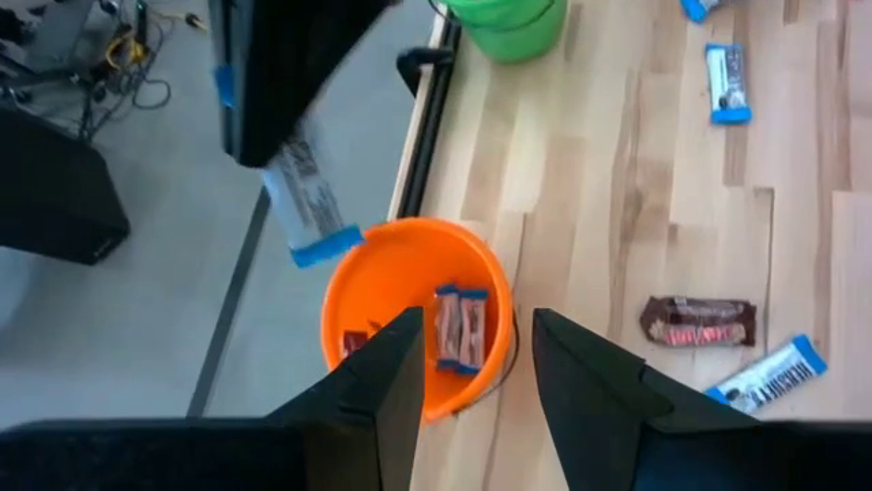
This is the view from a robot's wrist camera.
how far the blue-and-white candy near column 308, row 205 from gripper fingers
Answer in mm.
107 millimetres in a straight line.

